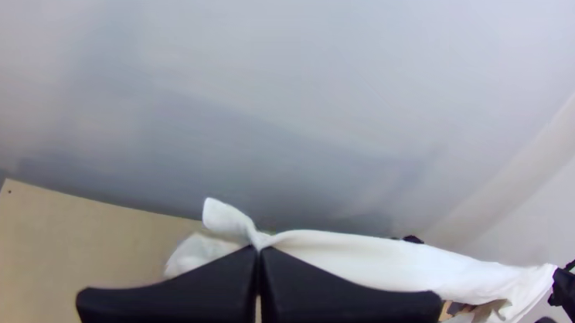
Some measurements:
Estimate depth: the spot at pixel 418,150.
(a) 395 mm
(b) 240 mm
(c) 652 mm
c

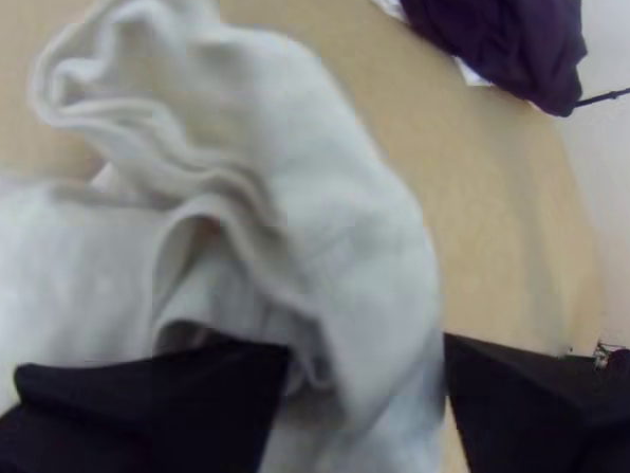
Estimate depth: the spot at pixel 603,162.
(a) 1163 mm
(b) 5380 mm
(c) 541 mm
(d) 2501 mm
a

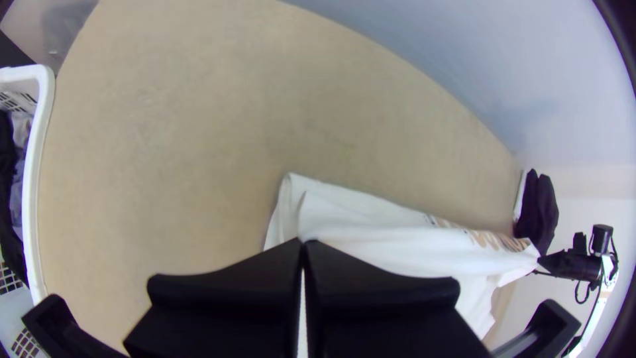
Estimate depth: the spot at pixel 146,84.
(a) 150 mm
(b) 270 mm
a

